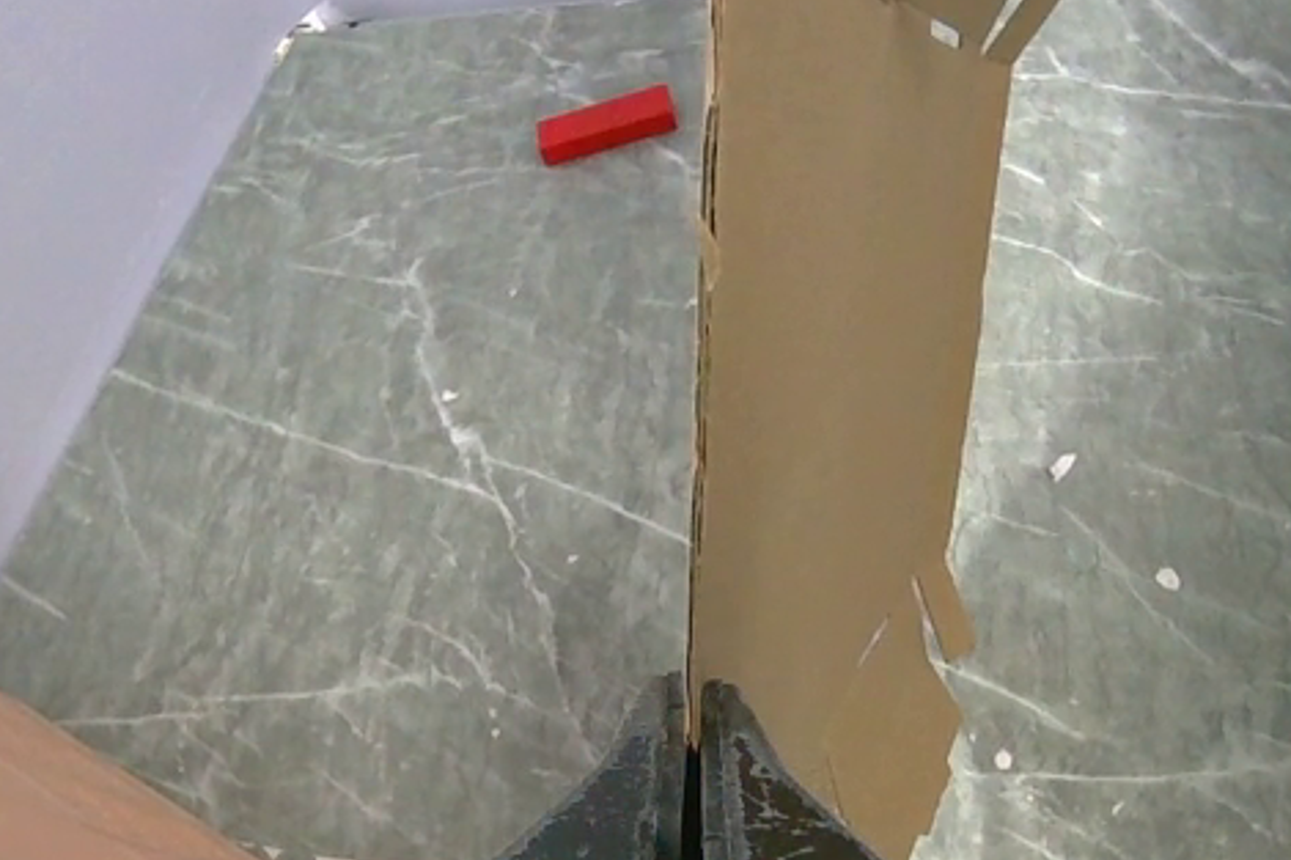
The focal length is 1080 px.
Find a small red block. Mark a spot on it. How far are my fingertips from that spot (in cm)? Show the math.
Where the fingertips would meet: pixel (717, 709), depth ≈ 14.9 cm
Small red block: pixel (605, 125), depth ≈ 66.2 cm
Forward = object depth − fingertip depth = 66.2 − 14.9 = 51.3 cm
Right of the fingertips ≈ -6.5 cm
Down from the fingertips ≈ -29.5 cm
Distance = √(forward² + right² + down²) = √(51.3² + (-6.5)² + (-29.5)²) = 59.5 cm
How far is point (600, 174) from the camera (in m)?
0.662
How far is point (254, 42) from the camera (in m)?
0.799
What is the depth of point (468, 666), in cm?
51.8
